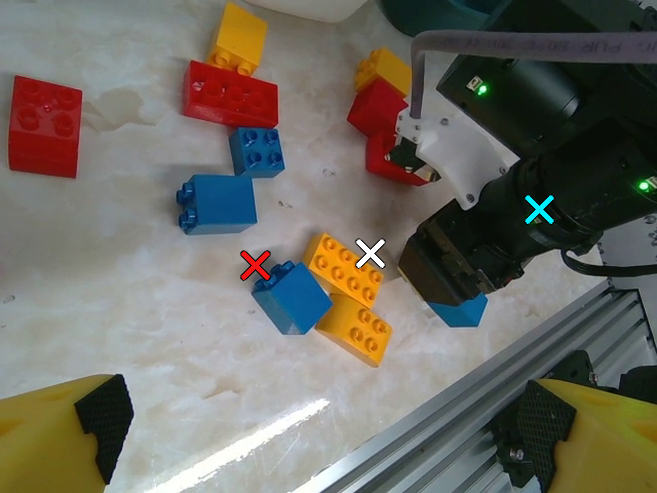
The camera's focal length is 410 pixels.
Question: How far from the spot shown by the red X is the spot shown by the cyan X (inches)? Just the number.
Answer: 7.3

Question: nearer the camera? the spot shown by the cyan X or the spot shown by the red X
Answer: spot shown by the cyan X

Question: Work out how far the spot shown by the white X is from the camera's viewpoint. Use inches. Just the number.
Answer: 13.7

